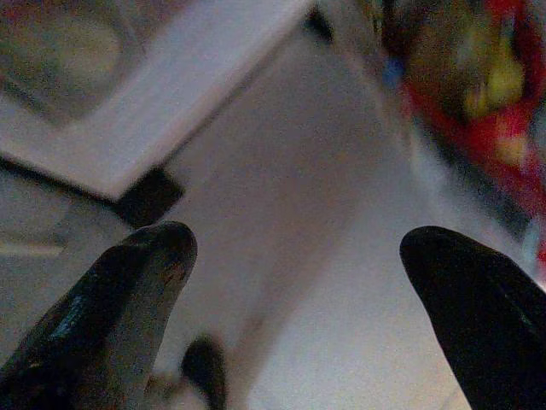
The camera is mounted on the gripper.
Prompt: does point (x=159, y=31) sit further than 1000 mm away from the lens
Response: nope

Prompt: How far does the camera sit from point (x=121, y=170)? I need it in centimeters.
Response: approx. 52.0 cm

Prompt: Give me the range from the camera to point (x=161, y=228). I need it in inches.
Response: approx. 3.6 in

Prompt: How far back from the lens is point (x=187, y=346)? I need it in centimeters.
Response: approx. 58.7 cm

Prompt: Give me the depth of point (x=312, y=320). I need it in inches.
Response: approx. 23.5 in

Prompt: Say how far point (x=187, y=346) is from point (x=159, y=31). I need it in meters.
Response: approx. 0.498 m

